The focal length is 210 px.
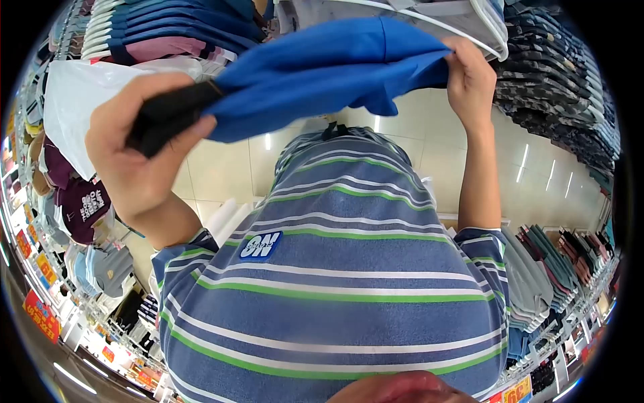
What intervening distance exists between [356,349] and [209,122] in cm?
19.6

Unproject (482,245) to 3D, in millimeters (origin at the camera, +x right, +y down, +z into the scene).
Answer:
(267, 61, 240)

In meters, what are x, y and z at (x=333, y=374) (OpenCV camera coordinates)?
(0.015, 0.128, 0.118)

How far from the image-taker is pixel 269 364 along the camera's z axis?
12.8 centimetres

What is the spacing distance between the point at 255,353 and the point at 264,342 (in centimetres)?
1.4

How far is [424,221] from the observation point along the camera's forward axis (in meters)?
0.234

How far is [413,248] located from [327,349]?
5.17 inches

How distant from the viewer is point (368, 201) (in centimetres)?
25.5

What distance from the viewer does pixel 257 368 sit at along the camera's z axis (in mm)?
126

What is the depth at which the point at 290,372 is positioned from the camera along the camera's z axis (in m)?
0.122

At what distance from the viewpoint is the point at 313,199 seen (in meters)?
0.266

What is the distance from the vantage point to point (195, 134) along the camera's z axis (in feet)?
0.351

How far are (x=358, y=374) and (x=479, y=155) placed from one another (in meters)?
0.290

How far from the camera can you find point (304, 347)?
137mm

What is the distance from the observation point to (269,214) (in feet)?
0.889

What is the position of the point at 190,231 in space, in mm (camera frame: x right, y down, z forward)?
(-192, 39, 279)
